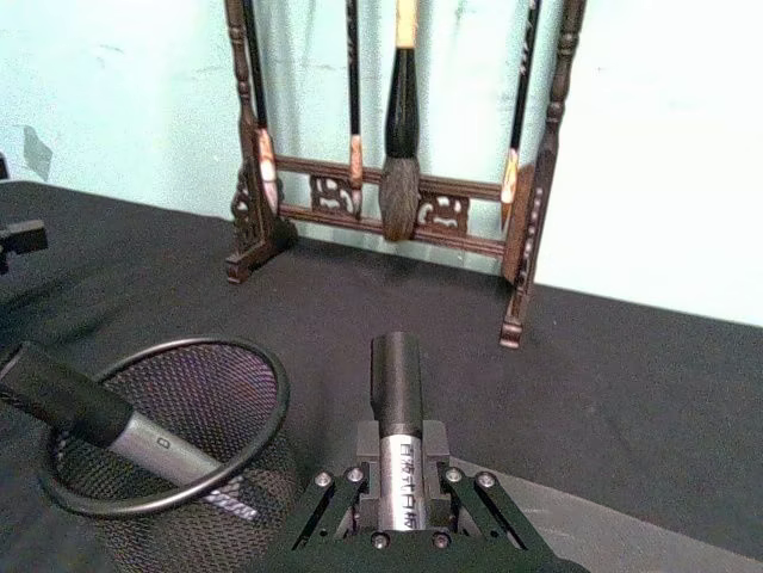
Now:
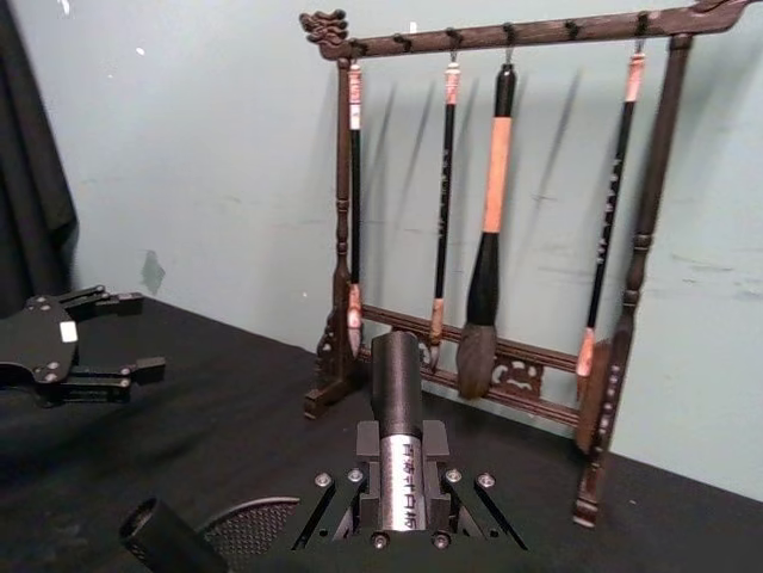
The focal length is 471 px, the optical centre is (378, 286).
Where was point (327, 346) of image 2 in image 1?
[242, 205]
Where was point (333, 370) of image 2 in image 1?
[253, 232]
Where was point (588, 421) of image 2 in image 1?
[513, 249]
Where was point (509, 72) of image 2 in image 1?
out of view
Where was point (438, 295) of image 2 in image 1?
[354, 132]
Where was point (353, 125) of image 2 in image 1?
out of view
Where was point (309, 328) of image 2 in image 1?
[224, 195]
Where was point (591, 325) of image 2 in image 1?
[515, 146]
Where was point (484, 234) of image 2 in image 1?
[398, 51]
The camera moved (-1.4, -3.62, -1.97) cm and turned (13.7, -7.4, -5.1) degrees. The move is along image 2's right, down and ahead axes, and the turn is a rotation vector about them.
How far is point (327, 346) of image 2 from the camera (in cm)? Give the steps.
Match in image 1: (242, 205)
Lens distortion: small
Corrected for the turn = (242, 205) rotated by (-13.7, 7.4, 5.1) degrees = (310, 310)
Shift in y = 310 - 346 = -36 px
Pixels from centre = 310 - 286 = 24 px
Depth = (focal length * move down - pixels from centre * move ahead) / shift = (471 * (-3.62) - 24 * (-1.97)) / (-36) = (-1705.02 - (-47.28)) / (-36) = -1657.74 / (-36) = 46.0 cm
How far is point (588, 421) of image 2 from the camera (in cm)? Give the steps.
Match in image 1: (513, 249)
Lens distortion: small
Corrected for the turn = (513, 249) rotated by (-13.7, 7.4, 5.1) degrees = (582, 379)
Shift in y = 379 - 421 = -42 px
Pixels from centre = 379 - 286 = 93 px
Depth = (focal length * move down - pixels from centre * move ahead) / shift = (471 * (-3.62) - 93 * (-1.97)) / (-42) = (-1705.02 - (-183.21)) / (-42) = -1521.81 / (-42) = 36.2 cm
